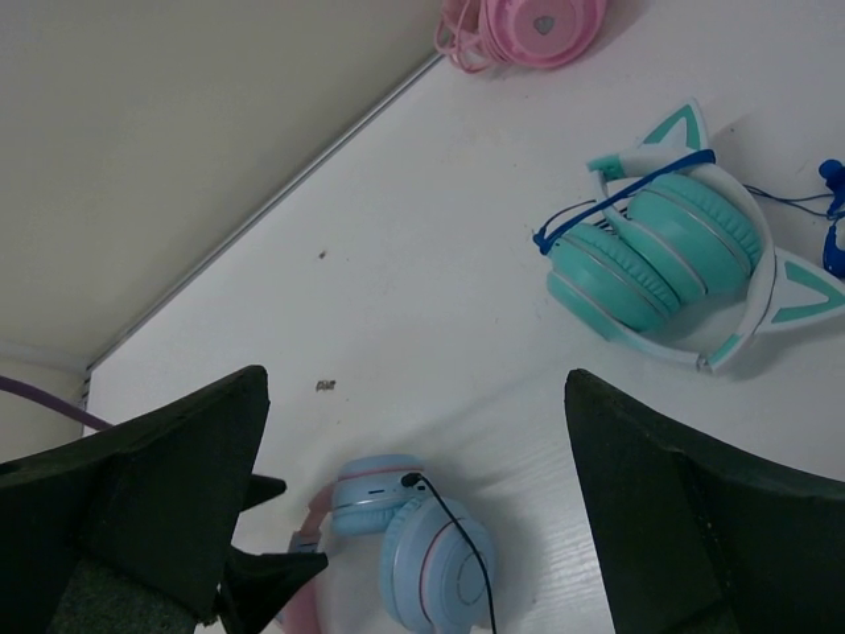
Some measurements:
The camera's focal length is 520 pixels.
Question: To put the blue ear cup located at x=609, y=278 at the headphones located at x=535, y=33, which way in the frame must it move? Answer with up or down.
Answer: up

Question: Measured from the camera, is the headphones located at x=535, y=33 closer or farther than the blue ear cup located at x=609, y=278?
Answer: farther

Question: which way sideways does the blue ear cup located at x=609, y=278 need to go in the picture to line up with the gripper?
Answer: left

Question: Does the headphones located at x=535, y=33 appear to the left of the jaws? Return a boolean.
Answer: false

